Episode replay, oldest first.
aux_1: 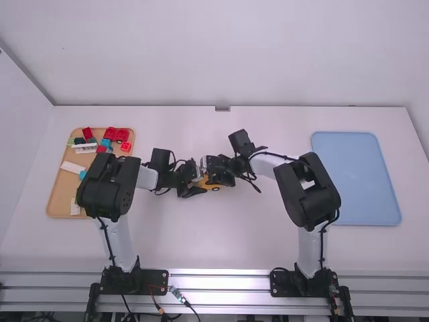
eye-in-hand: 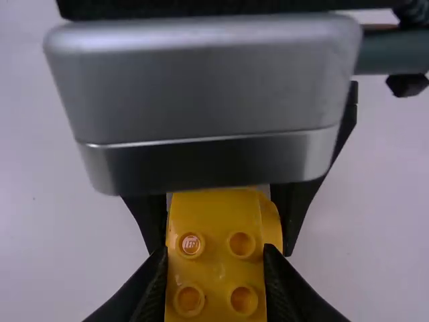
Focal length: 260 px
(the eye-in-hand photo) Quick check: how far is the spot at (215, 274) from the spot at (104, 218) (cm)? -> 9.9 centimeters
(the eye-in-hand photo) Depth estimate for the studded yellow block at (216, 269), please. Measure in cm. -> 8.1 centimeters
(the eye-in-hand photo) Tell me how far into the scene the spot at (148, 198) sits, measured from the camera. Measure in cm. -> 10.9 centimeters
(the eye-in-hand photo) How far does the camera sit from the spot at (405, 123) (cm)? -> 19.0 centimeters
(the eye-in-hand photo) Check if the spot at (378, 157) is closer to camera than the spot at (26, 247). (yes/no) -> no
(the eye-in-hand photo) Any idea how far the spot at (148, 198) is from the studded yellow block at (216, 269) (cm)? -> 4.3 centimeters
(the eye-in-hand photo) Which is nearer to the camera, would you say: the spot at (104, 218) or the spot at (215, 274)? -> the spot at (215, 274)
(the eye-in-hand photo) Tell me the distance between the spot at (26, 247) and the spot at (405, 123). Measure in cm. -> 26.1 centimeters
